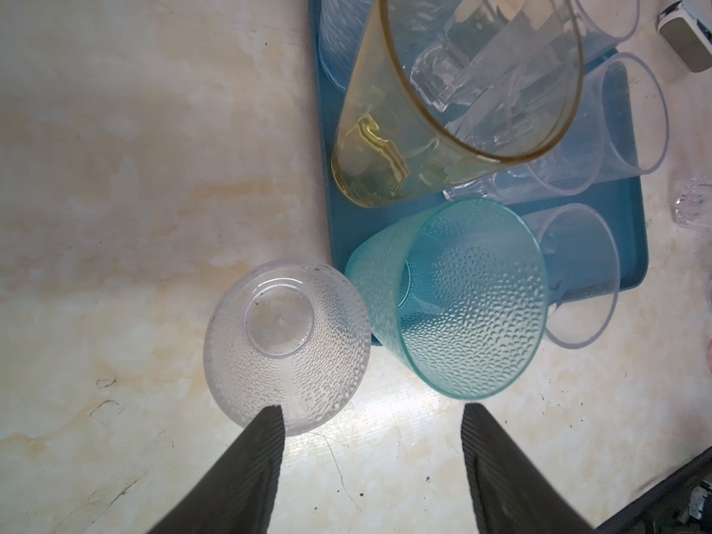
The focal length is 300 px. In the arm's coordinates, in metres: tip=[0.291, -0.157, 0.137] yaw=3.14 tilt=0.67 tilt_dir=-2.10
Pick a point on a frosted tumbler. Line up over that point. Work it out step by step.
Frosted tumbler: pixel (447, 275)
Spot straight below the gripper: (329, 380)
Gap right in the image ≈ 0.084 m
Gap up in the image ≈ 0.048 m
Image right, in the arm's axes = (cos(yaw), sin(yaw)) = (cos(3.14), sin(3.14)) = (-1.000, 0.002)
Image up, in the arm's axes = (-sin(yaw), cos(yaw)) = (-0.002, -1.000)
Move = gap right × image right + gap up × image up = 0.084 × (-1.000, 0.002) + 0.048 × (-0.002, -1.000) = (-0.084, -0.048) m
New position = tip + move = (0.291, -0.157) + (-0.084, -0.048) = (0.207, -0.205) m
Distance to move = √((-0.084)² + (-0.048)²) = 0.097 m
Lined up before moving (within 0.02 m)? 0.097 ≥ 0.02, so no
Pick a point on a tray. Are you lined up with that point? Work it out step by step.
Tray: pixel (625, 199)
Spot straight below the gripper: (329, 380)
Gap right in the image ≈ 0.381 m
Gap up in the image ≈ 0.139 m
Image right, in the arm's axes = (cos(yaw), sin(yaw)) = (cos(3.14), sin(3.14)) = (-1.000, 0.002)
Image up, in the arm's axes = (-sin(yaw), cos(yaw)) = (-0.002, -1.000)
Move = gap right × image right + gap up × image up = 0.381 × (-1.000, 0.002) + 0.139 × (-0.002, -1.000) = (-0.381, -0.138) m
New position = tip + move = (0.291, -0.157) + (-0.381, -0.138) = (-0.090, -0.295) m
Distance to move = √((-0.381)² + (-0.138)²) = 0.405 m
Lined up (within 0.02 m)? 0.405 ≥ 0.02, so no
